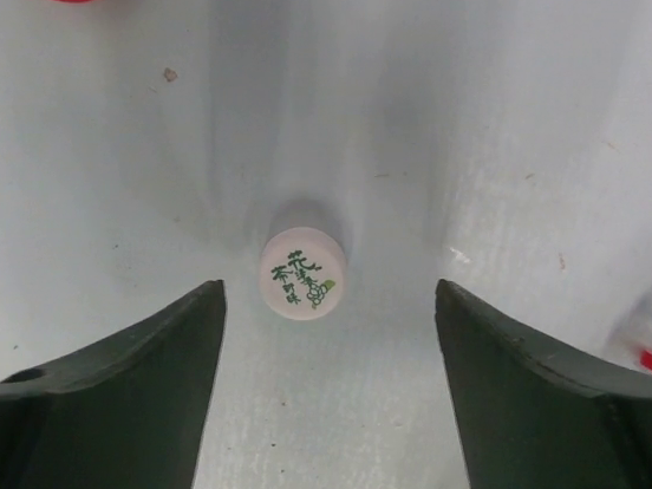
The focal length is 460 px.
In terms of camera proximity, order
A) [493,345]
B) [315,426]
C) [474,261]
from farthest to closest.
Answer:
[315,426] → [474,261] → [493,345]

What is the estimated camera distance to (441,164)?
0.499 feet

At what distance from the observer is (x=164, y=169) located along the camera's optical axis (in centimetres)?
15.5

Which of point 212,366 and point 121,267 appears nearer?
point 212,366

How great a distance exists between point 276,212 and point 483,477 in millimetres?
99

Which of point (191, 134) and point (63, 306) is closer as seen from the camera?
point (191, 134)

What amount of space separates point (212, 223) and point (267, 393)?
0.233 ft

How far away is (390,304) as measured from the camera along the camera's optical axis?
16.8cm

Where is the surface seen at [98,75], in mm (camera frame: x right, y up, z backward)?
(-73, 54, -147)

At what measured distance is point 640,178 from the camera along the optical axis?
152 mm

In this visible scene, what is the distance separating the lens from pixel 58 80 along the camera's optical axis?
0.484ft

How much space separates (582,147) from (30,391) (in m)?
0.160

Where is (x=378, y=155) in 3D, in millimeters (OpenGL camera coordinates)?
(17, 29, -152)

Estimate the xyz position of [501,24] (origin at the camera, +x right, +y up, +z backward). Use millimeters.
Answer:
(54, 67, -139)

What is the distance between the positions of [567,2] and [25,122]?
17.6cm

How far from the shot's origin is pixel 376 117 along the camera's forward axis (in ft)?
0.486

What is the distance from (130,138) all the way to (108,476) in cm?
11.0

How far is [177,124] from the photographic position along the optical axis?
15.1 cm

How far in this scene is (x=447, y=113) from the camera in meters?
0.147

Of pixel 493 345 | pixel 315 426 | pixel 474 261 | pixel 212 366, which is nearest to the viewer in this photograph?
pixel 493 345

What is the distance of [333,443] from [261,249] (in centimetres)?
8.7

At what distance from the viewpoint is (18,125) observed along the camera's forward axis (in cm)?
15.2
